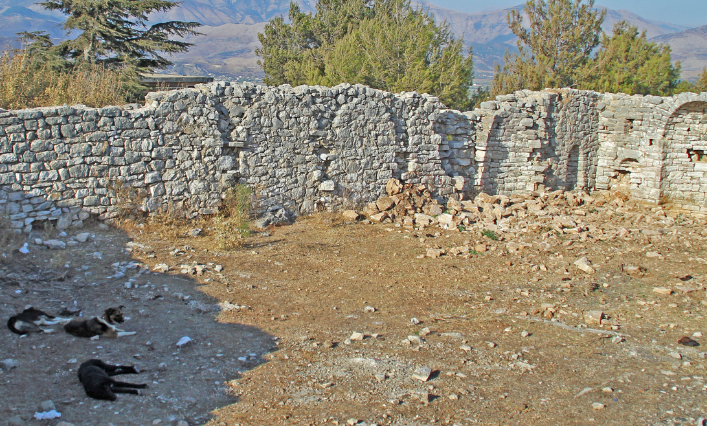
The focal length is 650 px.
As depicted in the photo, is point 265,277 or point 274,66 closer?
point 265,277

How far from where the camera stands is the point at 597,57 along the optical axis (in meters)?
20.9

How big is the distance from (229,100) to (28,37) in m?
12.9

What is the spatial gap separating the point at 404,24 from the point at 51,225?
13353mm

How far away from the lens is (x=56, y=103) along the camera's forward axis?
35.3 ft

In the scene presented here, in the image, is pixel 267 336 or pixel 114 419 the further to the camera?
pixel 267 336

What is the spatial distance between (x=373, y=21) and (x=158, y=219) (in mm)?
12500

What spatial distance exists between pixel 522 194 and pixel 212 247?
25.5 ft

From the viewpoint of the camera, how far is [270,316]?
24.6 ft

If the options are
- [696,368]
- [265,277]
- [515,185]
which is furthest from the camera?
[515,185]

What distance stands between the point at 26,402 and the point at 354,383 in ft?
9.18

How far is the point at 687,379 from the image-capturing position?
6454mm

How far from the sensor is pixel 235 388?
18.7 ft

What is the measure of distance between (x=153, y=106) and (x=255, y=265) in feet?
10.6

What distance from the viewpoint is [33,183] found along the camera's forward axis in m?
9.34

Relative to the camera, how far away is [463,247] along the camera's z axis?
34.6ft

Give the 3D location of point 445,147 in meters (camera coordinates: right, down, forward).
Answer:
(1.90, -1.37, 13.64)

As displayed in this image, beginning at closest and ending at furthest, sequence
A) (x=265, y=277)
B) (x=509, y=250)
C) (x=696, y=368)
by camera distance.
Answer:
(x=696, y=368), (x=265, y=277), (x=509, y=250)

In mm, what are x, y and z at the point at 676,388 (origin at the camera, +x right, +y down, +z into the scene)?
(2926, 1591, 6245)

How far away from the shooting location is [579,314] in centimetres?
810

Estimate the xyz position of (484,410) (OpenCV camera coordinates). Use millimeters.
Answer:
(1087, 1653, 5614)

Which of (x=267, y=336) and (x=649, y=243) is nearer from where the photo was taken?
(x=267, y=336)

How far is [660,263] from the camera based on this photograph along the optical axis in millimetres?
10385
